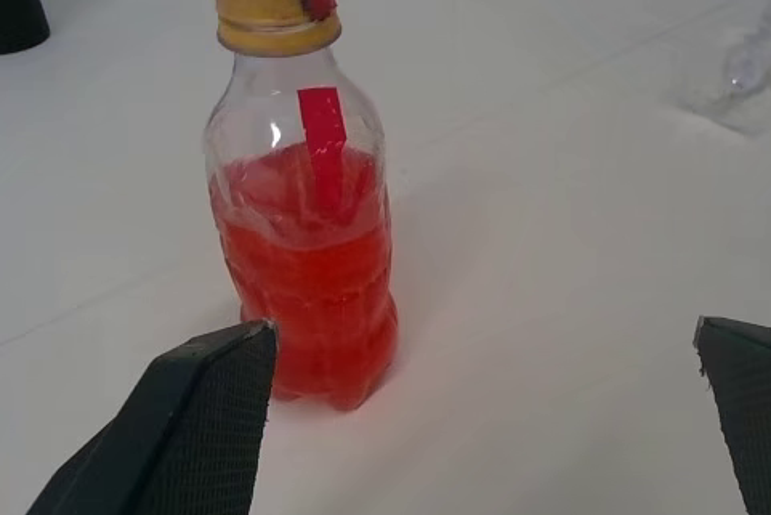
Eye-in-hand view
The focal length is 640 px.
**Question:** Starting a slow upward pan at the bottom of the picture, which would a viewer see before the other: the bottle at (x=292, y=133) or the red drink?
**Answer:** the red drink

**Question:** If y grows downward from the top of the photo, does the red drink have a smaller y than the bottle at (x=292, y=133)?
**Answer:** no

